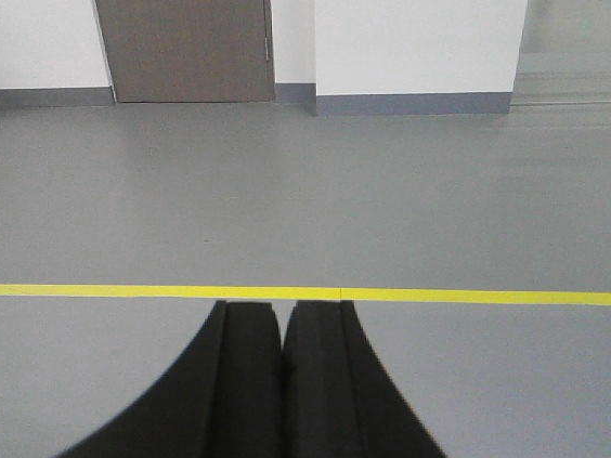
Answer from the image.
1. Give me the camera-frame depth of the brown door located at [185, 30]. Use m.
2.744 metres
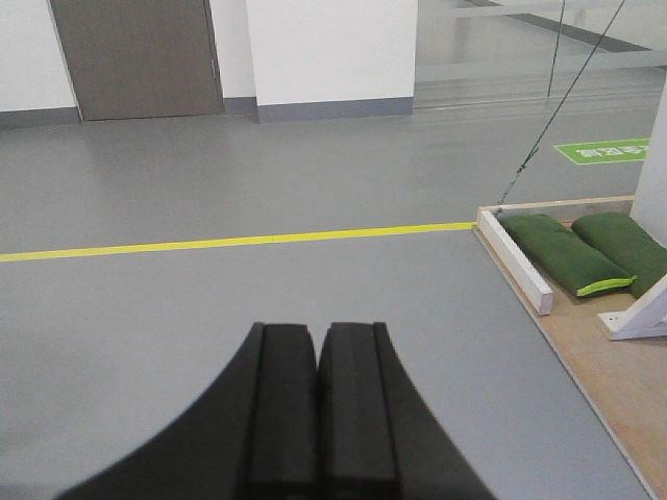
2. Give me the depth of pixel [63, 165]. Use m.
2.706 metres
